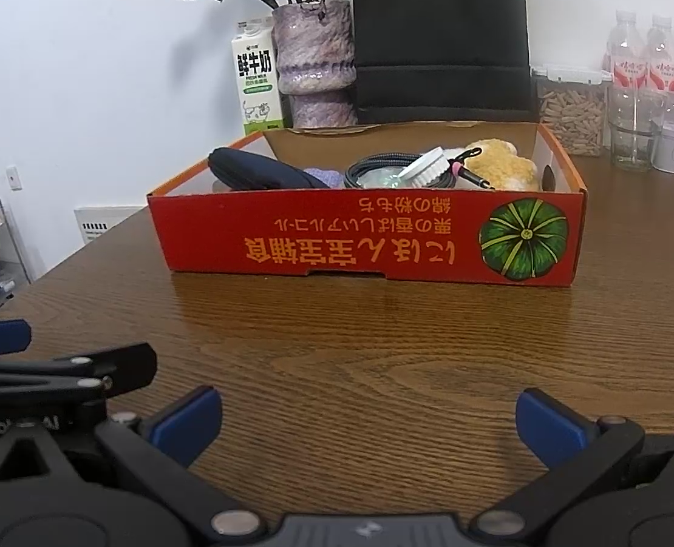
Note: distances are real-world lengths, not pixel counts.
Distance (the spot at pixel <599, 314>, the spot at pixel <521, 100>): 41 cm
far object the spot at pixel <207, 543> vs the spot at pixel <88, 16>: the spot at pixel <88, 16>
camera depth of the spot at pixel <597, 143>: 54 cm
